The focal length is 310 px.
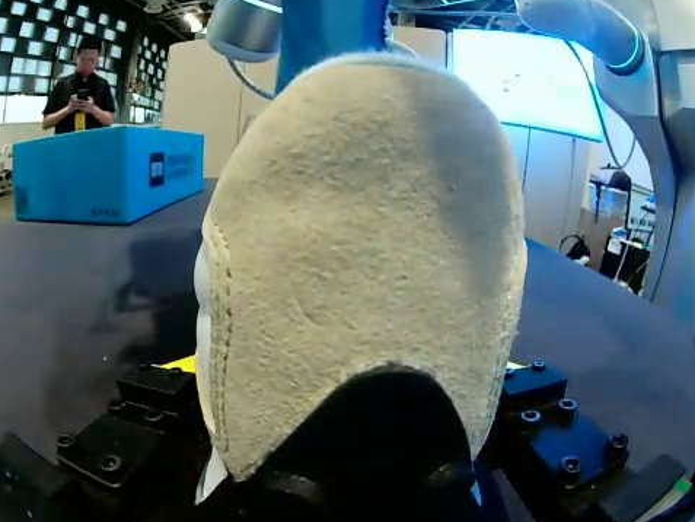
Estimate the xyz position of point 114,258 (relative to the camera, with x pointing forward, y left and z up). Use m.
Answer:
(0.246, 0.234, -0.004)

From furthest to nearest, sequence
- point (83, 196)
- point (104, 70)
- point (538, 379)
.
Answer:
point (104, 70) > point (83, 196) > point (538, 379)

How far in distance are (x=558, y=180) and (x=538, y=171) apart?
22.3 centimetres

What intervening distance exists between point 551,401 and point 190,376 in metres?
0.099

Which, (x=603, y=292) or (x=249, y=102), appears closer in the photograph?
(x=603, y=292)

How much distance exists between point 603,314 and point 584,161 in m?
2.895

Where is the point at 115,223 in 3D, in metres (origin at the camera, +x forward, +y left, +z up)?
(0.347, 0.331, 0.045)

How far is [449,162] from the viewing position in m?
0.050

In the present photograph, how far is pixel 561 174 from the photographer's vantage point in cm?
207.7

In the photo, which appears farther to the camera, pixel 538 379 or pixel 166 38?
pixel 166 38

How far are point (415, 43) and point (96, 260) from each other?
2310 millimetres

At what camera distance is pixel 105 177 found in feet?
1.051

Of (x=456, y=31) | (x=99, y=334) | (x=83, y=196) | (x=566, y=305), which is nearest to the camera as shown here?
(x=99, y=334)

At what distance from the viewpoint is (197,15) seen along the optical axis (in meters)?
3.716

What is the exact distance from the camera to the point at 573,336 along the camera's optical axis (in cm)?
18.5

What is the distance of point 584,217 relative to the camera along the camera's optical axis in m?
2.224

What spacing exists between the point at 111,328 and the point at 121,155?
0.291 meters

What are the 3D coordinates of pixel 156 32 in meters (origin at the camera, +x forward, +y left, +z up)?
(3.570, 3.458, 3.989)

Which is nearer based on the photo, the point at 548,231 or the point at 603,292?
the point at 603,292

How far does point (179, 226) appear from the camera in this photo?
37.5cm

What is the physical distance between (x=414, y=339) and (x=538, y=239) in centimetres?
279.0

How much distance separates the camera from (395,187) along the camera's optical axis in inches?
1.98

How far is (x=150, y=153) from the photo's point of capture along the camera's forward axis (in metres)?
0.391
